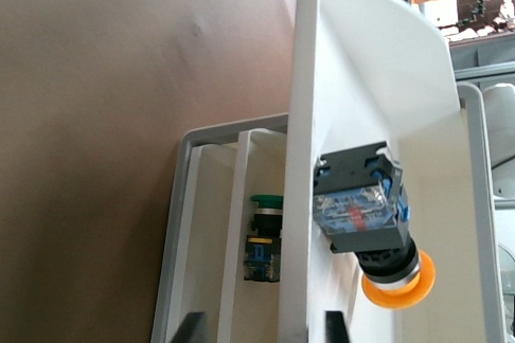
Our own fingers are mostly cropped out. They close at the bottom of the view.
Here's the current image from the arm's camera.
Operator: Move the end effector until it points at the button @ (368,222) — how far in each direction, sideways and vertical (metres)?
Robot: right: 0.043 m; up: 0.041 m
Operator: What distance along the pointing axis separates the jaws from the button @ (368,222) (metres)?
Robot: 0.020 m
